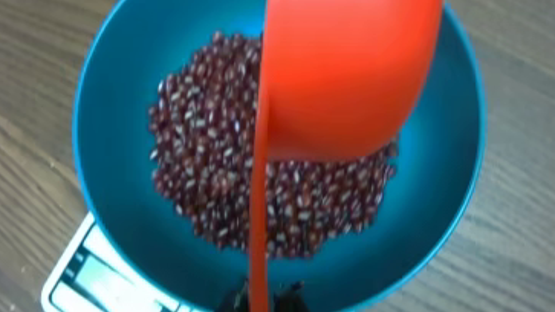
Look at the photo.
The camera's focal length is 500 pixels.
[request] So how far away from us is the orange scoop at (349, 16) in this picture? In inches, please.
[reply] 3.7 inches
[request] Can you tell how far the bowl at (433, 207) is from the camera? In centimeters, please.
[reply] 21.0 centimeters
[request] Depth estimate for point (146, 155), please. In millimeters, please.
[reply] 244 millimeters
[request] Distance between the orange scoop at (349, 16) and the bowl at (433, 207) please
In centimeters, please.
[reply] 13.6 centimeters
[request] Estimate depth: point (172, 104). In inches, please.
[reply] 9.9 inches
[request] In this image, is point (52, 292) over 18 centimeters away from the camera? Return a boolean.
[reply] True
